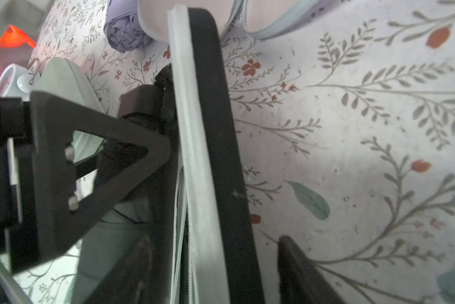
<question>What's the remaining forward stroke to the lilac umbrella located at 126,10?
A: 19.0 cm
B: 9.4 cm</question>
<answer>A</answer>
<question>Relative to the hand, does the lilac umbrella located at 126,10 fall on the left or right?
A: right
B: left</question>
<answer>B</answer>
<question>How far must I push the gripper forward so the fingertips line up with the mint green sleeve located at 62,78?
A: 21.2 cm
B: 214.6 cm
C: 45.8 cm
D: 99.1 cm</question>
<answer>A</answer>
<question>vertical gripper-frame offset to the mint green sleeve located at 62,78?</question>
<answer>Up: 1.1 cm</answer>
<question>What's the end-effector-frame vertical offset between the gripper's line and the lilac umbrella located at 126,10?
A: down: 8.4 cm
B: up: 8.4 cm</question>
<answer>B</answer>
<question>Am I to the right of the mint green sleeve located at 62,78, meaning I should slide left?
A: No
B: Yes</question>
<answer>B</answer>
